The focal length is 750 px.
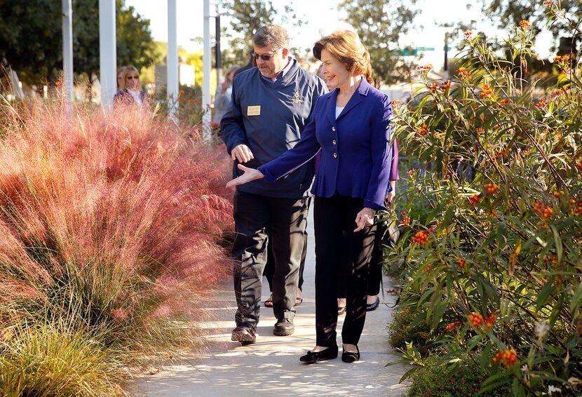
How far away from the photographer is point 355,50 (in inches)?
174

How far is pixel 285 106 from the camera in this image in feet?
16.8

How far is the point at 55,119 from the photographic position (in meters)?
5.08

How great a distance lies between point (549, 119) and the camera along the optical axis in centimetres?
335

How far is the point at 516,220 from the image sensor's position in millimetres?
2516

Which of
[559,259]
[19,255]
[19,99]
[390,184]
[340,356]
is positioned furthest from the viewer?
[19,99]

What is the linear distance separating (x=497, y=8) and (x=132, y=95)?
18670mm

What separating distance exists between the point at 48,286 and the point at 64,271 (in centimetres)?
11

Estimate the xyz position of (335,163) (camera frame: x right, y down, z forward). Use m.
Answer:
(0.26, -0.21, 4.45)

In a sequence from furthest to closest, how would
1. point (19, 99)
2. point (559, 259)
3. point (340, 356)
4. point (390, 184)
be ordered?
point (19, 99), point (390, 184), point (340, 356), point (559, 259)

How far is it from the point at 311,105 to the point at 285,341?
1629 mm

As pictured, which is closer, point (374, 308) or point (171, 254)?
point (171, 254)

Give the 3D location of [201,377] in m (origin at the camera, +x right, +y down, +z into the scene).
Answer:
(-0.50, 1.00, 4.18)

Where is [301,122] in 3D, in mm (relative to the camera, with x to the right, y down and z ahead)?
(70, -524, 5188)

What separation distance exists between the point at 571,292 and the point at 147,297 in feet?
7.86

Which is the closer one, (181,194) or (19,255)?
(19,255)

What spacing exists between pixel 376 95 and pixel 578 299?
2470mm

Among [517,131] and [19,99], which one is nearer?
[517,131]

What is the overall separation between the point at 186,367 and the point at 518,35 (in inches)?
99.6

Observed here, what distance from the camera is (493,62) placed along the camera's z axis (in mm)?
3420

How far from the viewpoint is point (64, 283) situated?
3.98 metres

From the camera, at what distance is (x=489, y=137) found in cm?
326

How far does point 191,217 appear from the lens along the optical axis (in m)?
4.89
